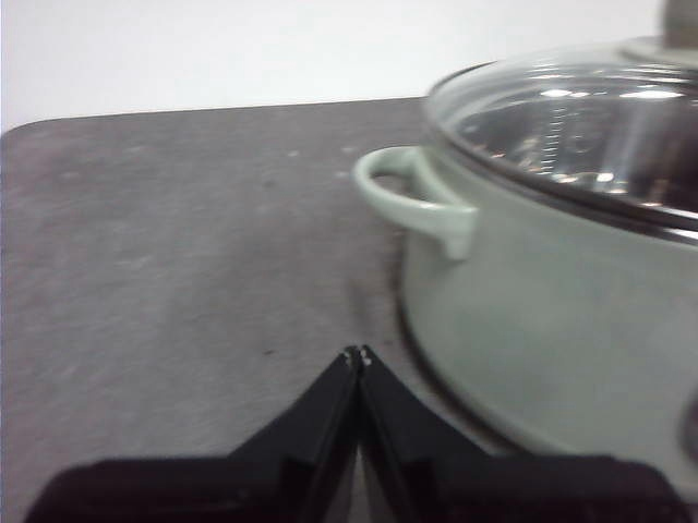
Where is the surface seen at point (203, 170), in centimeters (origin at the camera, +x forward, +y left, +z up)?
(53.6, 16.6, 9.9)

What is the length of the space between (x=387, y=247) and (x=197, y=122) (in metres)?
0.402

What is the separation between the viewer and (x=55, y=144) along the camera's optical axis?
61.3cm

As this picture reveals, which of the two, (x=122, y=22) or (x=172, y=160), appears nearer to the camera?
(x=172, y=160)

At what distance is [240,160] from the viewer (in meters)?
0.554

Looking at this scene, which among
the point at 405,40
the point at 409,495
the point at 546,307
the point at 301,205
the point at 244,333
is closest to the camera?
the point at 409,495

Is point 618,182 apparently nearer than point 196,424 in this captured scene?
No

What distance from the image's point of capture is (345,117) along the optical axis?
674 millimetres

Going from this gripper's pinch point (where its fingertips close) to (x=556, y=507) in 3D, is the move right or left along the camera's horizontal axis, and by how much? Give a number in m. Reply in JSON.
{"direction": "right", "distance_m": 0.021}

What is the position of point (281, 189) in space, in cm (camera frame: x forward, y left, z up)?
(49.2, 7.5, 7.3)

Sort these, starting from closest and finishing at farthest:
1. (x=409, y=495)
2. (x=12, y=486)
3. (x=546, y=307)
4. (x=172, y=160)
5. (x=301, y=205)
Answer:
(x=409, y=495)
(x=546, y=307)
(x=12, y=486)
(x=301, y=205)
(x=172, y=160)

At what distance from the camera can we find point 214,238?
41.6 cm

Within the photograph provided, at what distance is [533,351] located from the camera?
19.8 centimetres

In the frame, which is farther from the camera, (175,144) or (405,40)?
(405,40)

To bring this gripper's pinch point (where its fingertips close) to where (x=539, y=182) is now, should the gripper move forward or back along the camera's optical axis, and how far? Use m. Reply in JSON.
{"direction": "forward", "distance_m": 0.037}

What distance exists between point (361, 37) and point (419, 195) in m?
0.576

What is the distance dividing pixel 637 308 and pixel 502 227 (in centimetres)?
5.2

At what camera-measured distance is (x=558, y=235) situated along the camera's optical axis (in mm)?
169

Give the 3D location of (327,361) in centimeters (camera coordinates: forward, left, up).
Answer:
(29.6, 1.8, -6.0)

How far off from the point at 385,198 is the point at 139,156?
468mm

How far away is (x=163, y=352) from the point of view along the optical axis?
305 millimetres

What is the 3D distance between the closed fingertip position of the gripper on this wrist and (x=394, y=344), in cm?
17.7

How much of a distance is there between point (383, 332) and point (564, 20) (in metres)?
0.676

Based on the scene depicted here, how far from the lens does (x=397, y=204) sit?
198 mm

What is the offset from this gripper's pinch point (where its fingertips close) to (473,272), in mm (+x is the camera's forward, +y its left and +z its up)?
(72, -48, 22)

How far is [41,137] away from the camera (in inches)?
24.98

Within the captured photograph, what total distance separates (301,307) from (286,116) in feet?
1.388
